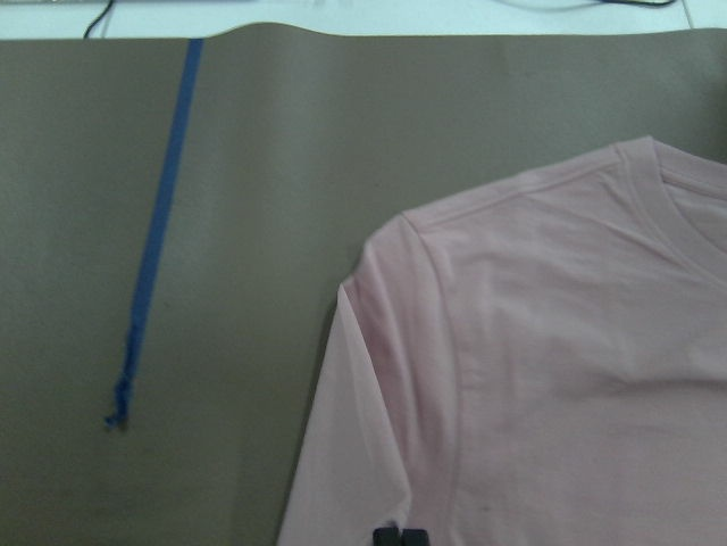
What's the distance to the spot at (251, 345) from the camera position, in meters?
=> 0.271 meters from the camera.
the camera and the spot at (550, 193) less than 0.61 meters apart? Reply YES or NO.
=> YES
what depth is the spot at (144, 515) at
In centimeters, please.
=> It's 24.1 centimeters away.
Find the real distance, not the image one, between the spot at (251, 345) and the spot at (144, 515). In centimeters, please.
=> I get 9.0 centimeters.
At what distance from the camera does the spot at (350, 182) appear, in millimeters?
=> About 307 millimeters.
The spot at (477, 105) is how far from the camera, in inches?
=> The depth is 12.9 inches.
